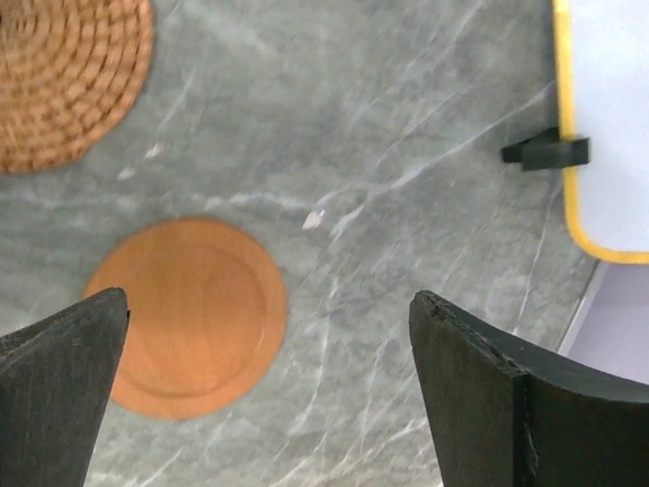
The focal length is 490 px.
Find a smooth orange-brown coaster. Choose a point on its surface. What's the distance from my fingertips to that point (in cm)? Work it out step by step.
Where the fingertips would meet: pixel (267, 300), depth ≈ 14.9 cm
Smooth orange-brown coaster: pixel (187, 315), depth ≈ 21.0 cm
Ahead = object depth - fingertip depth = 21.0 - 14.9 = 6.1 cm
Right of the fingertips ≈ -3.7 cm
Down from the fingertips ≈ 1.4 cm
Straight-line distance = √(ahead² + right² + down²) = √(6.1² + (-3.7)² + 1.4²) = 7.3 cm
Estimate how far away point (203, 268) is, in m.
0.208
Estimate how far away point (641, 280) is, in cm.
32.5
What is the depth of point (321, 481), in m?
0.263
